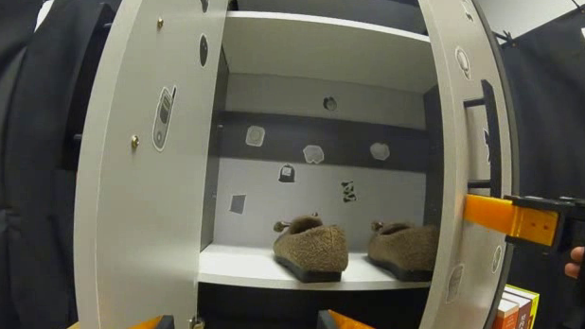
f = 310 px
1. Determine whether the shoe cabinet at (323, 50) is positioned at a distance of less than 42 centimeters from the camera. Write 1 for yes and 0 for no.
0
2. Is the white shelf at (247, 270) less than 22 centimeters away from where the picture was taken? Write 1 for yes and 0 for no.
0
3. please estimate depth for the point at (404, 250)
~42.5 centimeters.
4. Is the point at (184, 181) or is the point at (352, 158) the farther one from the camera?
The point at (352, 158).
5. How far from the shoe cabinet at (323, 50) is the white shelf at (247, 270)?
~49.9 centimeters.
